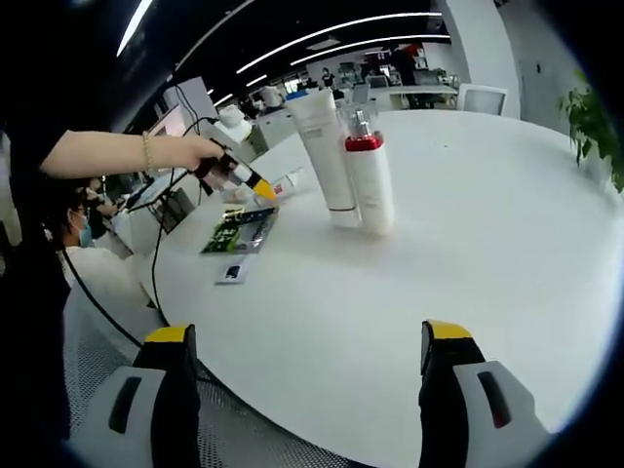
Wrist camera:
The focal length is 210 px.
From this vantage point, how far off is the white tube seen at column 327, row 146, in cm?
About 22.5 centimetres.
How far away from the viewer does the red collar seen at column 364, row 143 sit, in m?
0.189 metres, roughly.
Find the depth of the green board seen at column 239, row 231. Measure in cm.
About 38.8 centimetres from the camera.
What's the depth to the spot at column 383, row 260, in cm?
23.3 centimetres.
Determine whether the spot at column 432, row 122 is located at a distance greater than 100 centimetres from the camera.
No.
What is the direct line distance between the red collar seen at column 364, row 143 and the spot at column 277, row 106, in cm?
About 481.6 centimetres.
